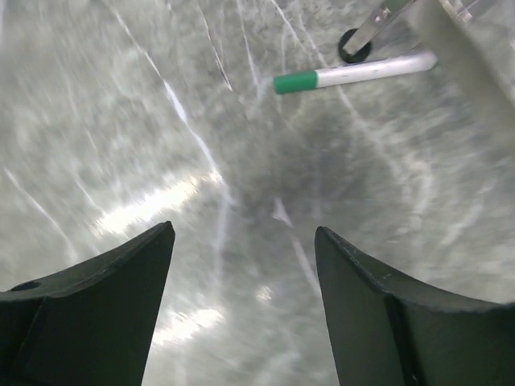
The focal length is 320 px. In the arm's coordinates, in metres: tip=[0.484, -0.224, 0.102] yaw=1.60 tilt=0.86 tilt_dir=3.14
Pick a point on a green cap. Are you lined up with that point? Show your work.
Green cap: at (304, 80)
Spot straight below the gripper: (245, 216)
Gap right in the picture ≈ 0.041 m
Gap up in the picture ≈ 0.097 m
Picture right, in the arm's axes = (cos(yaw), sin(yaw)) = (cos(1.60), sin(1.60)) = (-0.029, 1.000)
Picture up, in the arm's axes = (-sin(yaw), cos(yaw)) = (-1.000, -0.029)
Move = gap right × picture right + gap up × picture up = 0.041 × (-0.029, 1.000) + 0.097 × (-1.000, -0.029) = (-0.098, 0.038) m
Goal = tip + move = (0.484, -0.224) + (-0.098, 0.038) = (0.386, -0.186) m
Length of the move = √((-0.098)² + 0.038²) = 0.105 m
Lined up (within 0.02 m)? 0.105 ≥ 0.02, so no
